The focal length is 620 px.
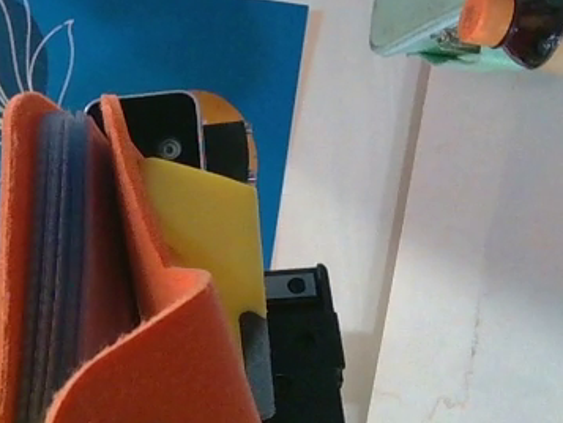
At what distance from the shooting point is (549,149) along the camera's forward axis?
0.440m

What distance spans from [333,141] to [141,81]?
0.737ft

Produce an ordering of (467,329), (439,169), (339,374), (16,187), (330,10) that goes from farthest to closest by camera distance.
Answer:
(330,10)
(439,169)
(467,329)
(339,374)
(16,187)

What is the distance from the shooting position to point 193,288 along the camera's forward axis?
0.067m

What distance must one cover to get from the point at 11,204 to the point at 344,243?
0.660 meters

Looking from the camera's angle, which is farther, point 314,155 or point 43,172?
point 314,155

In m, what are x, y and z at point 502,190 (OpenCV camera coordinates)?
(0.165, -0.015, 0.495)

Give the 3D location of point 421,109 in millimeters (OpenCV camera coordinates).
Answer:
(148, -108, 695)

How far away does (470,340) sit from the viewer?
0.507 meters

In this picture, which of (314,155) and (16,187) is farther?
(314,155)

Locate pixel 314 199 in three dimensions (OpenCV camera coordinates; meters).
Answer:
(0.036, -0.013, 0.719)

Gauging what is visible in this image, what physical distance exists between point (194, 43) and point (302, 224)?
0.235 metres

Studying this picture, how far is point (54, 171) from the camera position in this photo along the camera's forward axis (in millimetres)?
84

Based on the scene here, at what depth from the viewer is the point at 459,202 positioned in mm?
565

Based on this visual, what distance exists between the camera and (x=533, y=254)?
1.444ft

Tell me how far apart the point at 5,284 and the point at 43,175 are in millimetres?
16

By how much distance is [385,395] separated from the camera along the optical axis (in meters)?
0.668

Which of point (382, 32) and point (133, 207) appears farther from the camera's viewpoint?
point (382, 32)

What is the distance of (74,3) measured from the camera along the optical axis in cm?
65.4

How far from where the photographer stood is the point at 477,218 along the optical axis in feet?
1.734

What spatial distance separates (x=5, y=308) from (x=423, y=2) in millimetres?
434

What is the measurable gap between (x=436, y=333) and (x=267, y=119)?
0.291 metres

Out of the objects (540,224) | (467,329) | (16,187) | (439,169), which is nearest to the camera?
(16,187)
